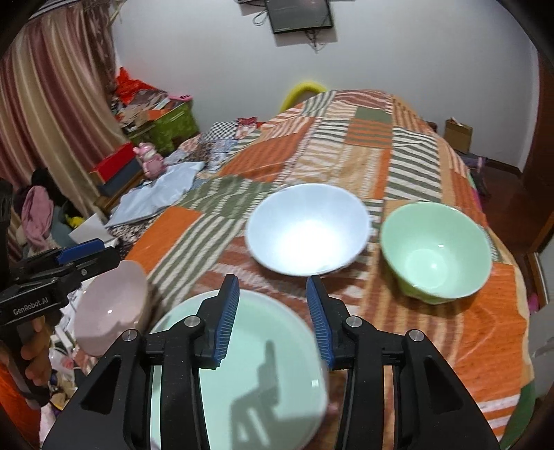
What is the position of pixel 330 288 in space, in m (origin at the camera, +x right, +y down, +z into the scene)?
(0.063, 0.062, 0.217)

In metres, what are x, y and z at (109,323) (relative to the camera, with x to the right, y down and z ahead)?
(-0.251, 0.147, 0.240)

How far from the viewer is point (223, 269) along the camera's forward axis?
10.64 inches

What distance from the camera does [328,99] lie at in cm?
58.4

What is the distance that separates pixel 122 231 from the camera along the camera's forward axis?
0.690 metres

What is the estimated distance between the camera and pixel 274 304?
0.196m

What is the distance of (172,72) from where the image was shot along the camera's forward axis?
132.9 centimetres

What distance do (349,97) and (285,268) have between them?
0.620 metres

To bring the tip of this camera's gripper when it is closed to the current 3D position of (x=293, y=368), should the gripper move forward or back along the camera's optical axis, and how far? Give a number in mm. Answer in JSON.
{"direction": "forward", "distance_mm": 23}

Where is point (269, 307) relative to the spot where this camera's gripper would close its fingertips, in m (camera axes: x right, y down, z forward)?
(-0.002, 0.037, 0.066)

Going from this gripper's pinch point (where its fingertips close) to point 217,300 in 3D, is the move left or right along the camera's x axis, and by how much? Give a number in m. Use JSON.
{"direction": "left", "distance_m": 0.025}

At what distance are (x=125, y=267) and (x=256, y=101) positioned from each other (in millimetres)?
1585

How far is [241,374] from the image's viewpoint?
165 mm

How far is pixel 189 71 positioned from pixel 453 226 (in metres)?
1.936

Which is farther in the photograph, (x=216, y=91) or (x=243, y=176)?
(x=216, y=91)

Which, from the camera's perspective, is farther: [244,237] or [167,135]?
[167,135]

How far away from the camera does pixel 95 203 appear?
0.957 m

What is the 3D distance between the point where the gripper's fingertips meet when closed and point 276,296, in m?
0.101

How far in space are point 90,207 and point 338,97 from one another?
1747mm

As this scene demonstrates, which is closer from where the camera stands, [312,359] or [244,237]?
[312,359]

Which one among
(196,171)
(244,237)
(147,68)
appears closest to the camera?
(244,237)

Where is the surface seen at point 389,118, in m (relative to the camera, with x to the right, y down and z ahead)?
(0.331, -0.312, 0.473)

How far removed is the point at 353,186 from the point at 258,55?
1.404 metres

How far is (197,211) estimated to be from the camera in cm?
40.0

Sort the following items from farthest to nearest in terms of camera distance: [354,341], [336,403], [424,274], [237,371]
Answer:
[424,274] > [237,371] > [336,403] > [354,341]

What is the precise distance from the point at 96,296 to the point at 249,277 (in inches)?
9.94

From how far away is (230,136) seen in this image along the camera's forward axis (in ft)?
3.236
